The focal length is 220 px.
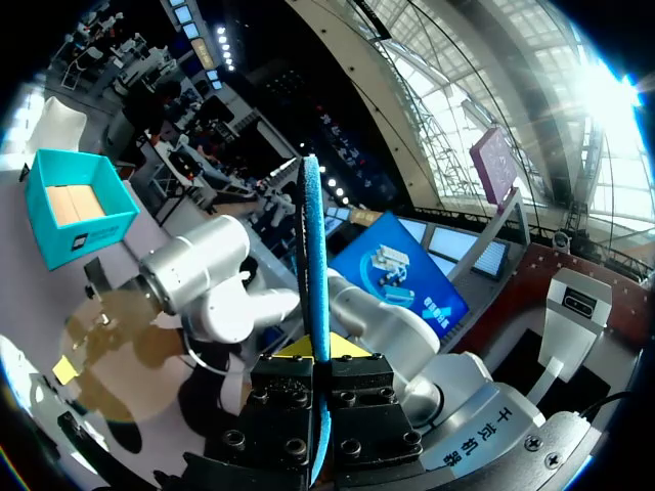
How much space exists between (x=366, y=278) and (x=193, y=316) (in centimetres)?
134.3

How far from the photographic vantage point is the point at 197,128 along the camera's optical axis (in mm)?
3635

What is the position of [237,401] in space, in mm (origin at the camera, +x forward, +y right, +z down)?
(512, -273, 470)

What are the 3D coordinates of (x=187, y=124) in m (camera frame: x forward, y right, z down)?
(3.538, -3.116, -2.851)

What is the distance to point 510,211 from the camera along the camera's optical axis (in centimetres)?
166.0

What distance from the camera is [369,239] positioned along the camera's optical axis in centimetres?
153.9

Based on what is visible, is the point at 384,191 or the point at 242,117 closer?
the point at 242,117

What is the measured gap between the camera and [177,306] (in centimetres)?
24.0

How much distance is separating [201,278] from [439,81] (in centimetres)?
510.3

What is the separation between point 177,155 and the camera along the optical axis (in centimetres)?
156.7

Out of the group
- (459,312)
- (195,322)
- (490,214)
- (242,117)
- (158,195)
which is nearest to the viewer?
(195,322)

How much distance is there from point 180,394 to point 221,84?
5.814 metres

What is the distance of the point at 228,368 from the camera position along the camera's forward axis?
1.993ft

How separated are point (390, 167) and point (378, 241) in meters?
4.441

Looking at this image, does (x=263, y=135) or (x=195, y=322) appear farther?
(x=263, y=135)

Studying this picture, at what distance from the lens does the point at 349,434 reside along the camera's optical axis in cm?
5.0

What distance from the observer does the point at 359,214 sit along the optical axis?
5.234m
